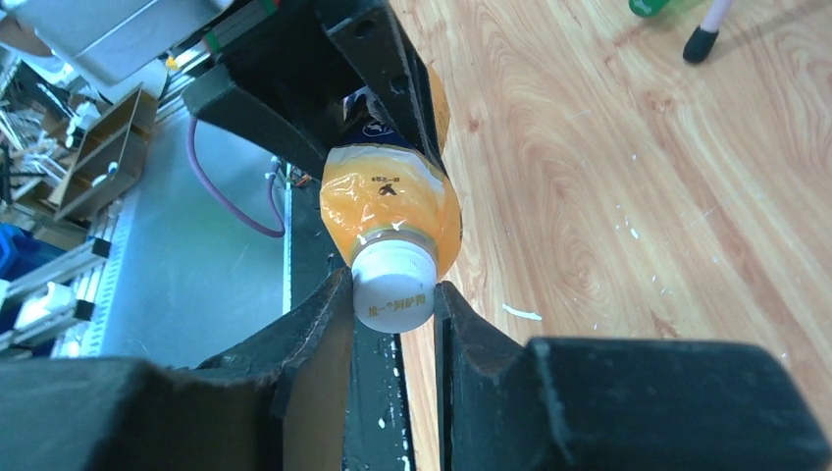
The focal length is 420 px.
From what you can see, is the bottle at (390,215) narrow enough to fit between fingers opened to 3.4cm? no
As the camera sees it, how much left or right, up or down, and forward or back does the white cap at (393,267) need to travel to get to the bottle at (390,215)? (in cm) 0.2 to the left, 1.7 up, 1.4 forward
